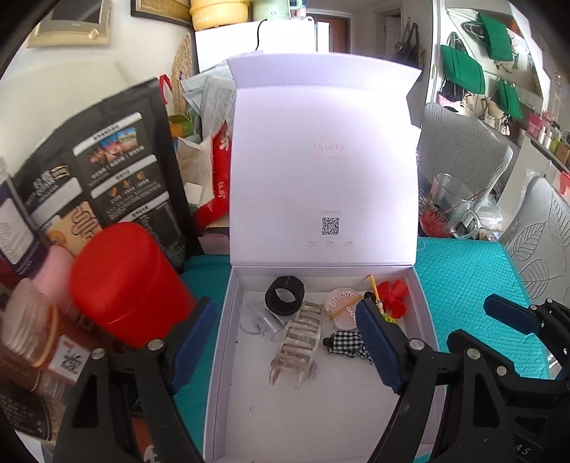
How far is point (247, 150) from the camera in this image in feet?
0.746

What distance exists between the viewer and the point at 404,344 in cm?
7.0

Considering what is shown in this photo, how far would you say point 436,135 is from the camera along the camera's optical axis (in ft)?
1.996

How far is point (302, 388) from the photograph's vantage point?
192 mm

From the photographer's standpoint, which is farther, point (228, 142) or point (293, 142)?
point (228, 142)

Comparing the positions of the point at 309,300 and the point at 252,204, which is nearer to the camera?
the point at 252,204

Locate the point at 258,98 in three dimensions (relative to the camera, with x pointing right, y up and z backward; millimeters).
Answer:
(-31, 171, -221)

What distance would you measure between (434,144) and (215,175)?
800 millimetres

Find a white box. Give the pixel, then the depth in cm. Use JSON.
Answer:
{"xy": [228, 321], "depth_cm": 21.3}

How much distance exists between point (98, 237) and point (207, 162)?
172 mm

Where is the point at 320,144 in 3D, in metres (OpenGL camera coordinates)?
(0.040, 0.105, -0.221)

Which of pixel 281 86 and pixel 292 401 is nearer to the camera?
pixel 292 401

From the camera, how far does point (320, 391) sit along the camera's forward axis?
18.8cm

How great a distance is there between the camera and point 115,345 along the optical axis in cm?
14.1

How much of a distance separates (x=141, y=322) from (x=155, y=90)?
0.760 ft

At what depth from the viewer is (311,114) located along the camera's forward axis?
0.218 m

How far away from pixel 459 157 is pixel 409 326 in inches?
26.32

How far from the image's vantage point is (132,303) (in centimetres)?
13.2
